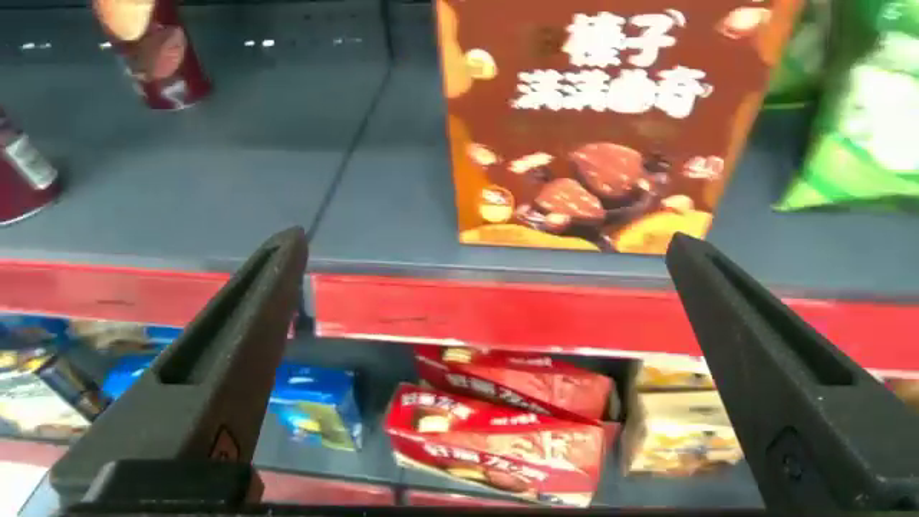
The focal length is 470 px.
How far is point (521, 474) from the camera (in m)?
0.55
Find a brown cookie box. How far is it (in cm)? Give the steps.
Position in the image: (639, 145)
Edge pixels: (450, 126), (748, 126)
Span in pixels = 748 − 450 = 298 px
True span ≈ 14.1 cm
Depth = focal length × true span ÷ span in pixels = 470 × 14.1 ÷ 298 = 22.2 cm
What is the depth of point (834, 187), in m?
0.28
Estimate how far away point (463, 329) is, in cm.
29.2
